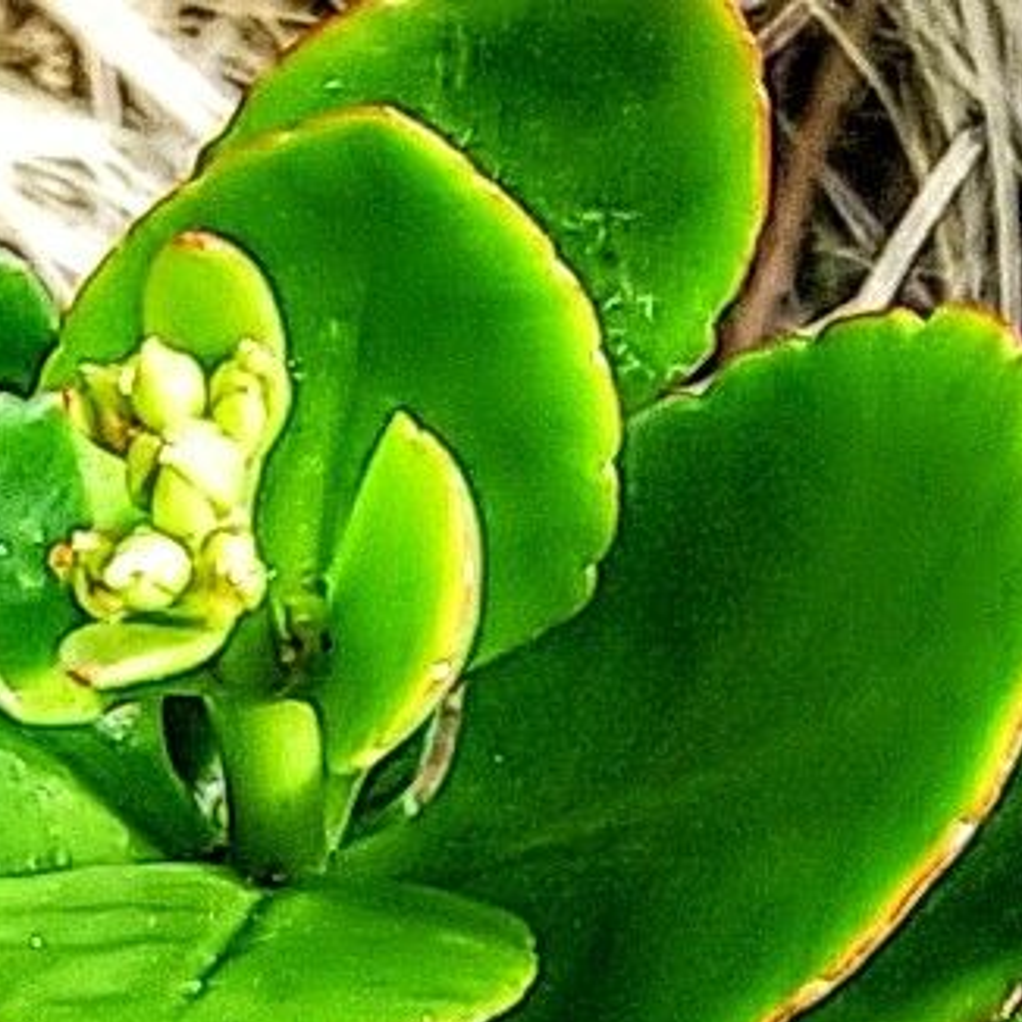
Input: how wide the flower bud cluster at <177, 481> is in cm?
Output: 1.3
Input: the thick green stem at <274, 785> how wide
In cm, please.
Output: 0.7
